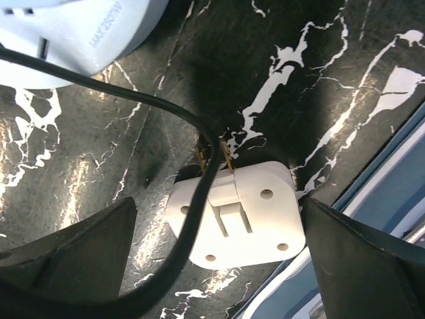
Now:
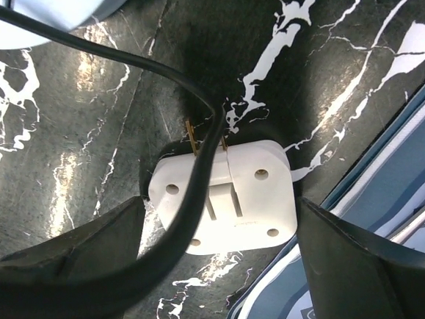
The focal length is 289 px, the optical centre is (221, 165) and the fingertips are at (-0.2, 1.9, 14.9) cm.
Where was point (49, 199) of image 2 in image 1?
[64, 212]
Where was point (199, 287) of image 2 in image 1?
[200, 298]
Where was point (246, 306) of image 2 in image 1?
[245, 318]
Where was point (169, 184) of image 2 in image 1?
[184, 206]
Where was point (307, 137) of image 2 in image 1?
[301, 164]
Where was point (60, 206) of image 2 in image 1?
[73, 219]
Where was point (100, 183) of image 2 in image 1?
[111, 199]
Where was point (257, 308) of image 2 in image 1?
out of view
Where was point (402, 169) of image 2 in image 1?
[391, 195]
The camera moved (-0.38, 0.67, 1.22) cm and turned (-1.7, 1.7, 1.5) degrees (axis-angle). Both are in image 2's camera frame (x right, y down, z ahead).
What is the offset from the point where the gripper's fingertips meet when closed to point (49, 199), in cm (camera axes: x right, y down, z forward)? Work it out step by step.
Match in image 1: (64, 212)
Lens distortion: small
Corrected for the turn = (64, 212) rotated by (1.7, -1.7, -1.5) degrees = (55, 208)
Parallax in y = 208 - 199 = 9 px, too small to triangulate
Depth by eye: about 15.8 cm
Right of the camera = (x - centre x) * depth / focal length = (49 - 221) * 15.8 / 289 = -9.4 cm
Down from the camera = (y - centre y) * depth / focal length = (199 - 165) * 15.8 / 289 = 1.9 cm
Offset = (right, down, depth) - fingertips = (-9.4, 1.9, 15.8) - (-0.2, 1.9, 14.9) = (-9.2, 0.0, 0.9) cm
Between the fingers? no
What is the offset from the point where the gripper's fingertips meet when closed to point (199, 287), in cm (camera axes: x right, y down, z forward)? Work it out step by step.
Match in image 1: (200, 298)
Lens distortion: small
Corrected for the turn = (200, 298) rotated by (1.7, -1.7, -1.5) degrees = (195, 289)
Parallax in x = 195 - 199 = -4 px, too small to triangulate
Depth by eye: about 19.7 cm
Right of the camera = (x - centre x) * depth / focal length = (199 - 221) * 19.7 / 289 = -1.5 cm
Down from the camera = (y - centre y) * depth / focal length = (287 - 165) * 19.7 / 289 = 8.3 cm
Offset = (right, down, depth) - fingertips = (-1.5, 8.3, 19.7) - (-0.2, 1.9, 14.9) = (-1.3, 6.4, 4.8) cm
Between the fingers? no
